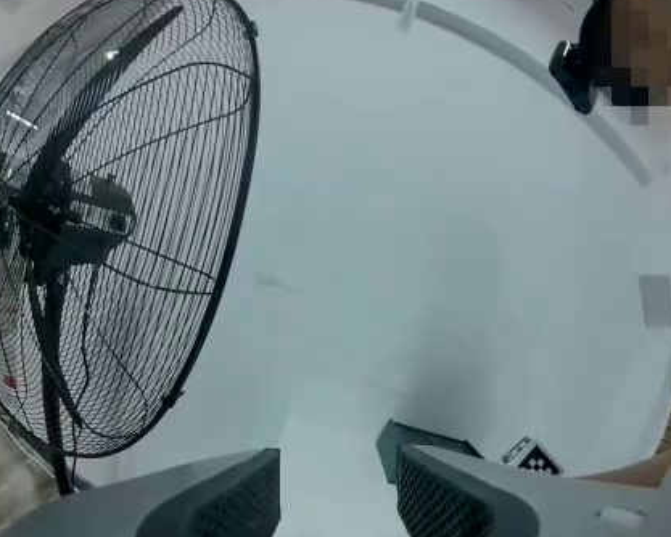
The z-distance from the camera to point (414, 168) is 61 cm.
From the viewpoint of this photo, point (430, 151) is 62 cm away.
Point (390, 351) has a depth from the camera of 53 cm.
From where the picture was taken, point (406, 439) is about 43 cm away.
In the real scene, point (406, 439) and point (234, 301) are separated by 51 cm, point to point.
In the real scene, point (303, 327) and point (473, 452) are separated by 54 cm, point to point.
